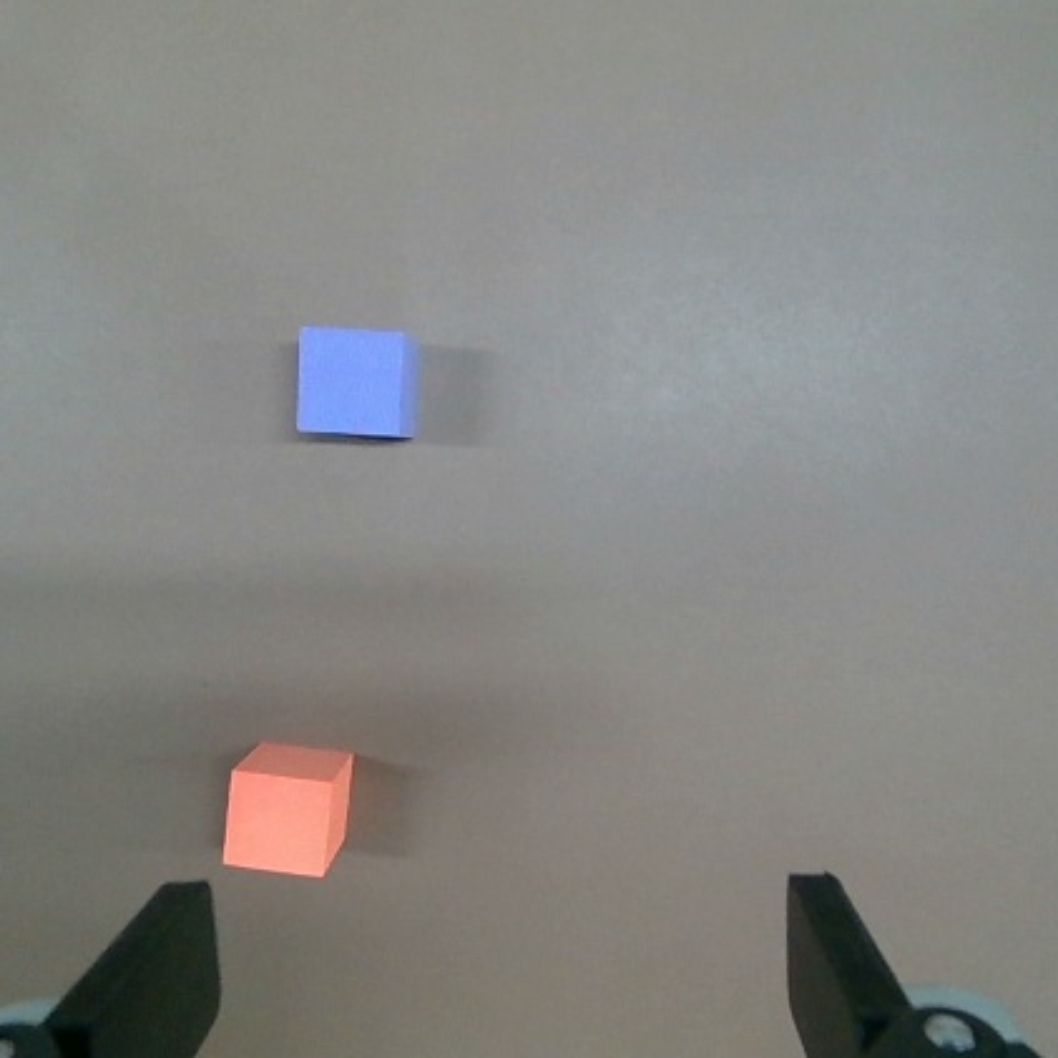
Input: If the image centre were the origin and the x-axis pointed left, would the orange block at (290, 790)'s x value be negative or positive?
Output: Positive.
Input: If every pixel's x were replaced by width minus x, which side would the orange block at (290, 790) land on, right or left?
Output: Right.
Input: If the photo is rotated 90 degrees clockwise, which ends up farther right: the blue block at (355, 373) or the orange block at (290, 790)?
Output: The blue block.
